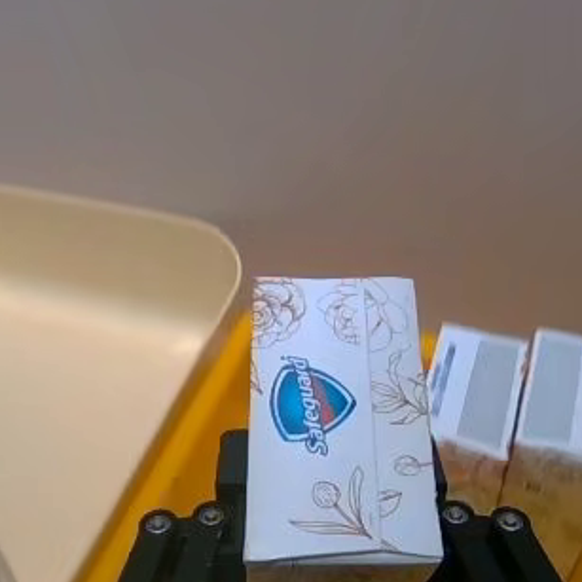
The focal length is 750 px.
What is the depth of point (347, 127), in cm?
34.9
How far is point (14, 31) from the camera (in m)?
0.374
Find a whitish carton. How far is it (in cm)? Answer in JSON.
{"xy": [340, 431], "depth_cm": 14.4}
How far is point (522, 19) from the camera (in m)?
0.293
